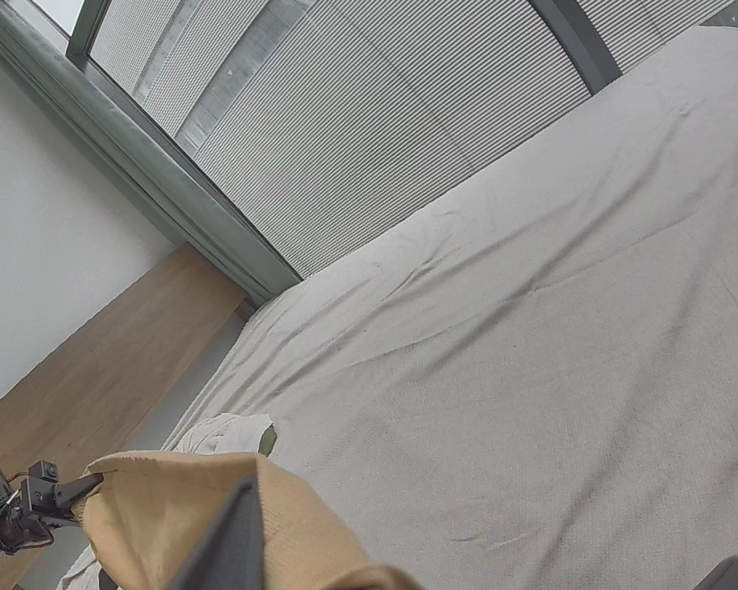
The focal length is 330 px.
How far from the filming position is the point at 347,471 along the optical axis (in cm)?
41.3

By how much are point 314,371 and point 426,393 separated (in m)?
0.307

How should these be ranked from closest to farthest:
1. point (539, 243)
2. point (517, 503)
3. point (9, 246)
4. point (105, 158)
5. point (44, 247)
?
1. point (517, 503)
2. point (539, 243)
3. point (9, 246)
4. point (44, 247)
5. point (105, 158)

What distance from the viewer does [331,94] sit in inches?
42.14

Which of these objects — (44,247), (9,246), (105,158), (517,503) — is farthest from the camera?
(105,158)

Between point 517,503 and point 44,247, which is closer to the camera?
point 517,503

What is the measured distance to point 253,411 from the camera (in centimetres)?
71.0

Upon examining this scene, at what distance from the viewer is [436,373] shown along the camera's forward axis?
46.5cm

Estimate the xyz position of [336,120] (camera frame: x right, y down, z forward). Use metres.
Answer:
(-0.089, -0.620, 1.121)

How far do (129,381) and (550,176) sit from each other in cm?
132.5

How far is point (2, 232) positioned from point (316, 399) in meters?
1.319

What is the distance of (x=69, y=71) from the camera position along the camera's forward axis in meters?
0.913

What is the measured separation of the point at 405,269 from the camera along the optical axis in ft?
2.639

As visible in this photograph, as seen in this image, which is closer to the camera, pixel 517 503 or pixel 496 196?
pixel 517 503

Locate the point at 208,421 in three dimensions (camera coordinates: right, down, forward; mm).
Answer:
(-356, 296, 676)

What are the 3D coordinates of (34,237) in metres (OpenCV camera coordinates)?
(-1.251, -0.240, 0.851)

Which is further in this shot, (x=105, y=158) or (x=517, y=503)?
(x=105, y=158)

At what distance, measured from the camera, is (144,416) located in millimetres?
908

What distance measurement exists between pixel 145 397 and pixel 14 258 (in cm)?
74.0

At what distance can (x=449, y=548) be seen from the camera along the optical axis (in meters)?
0.260

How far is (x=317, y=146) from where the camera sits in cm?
118.5

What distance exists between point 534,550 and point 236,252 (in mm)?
1393

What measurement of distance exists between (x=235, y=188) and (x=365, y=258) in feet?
2.357
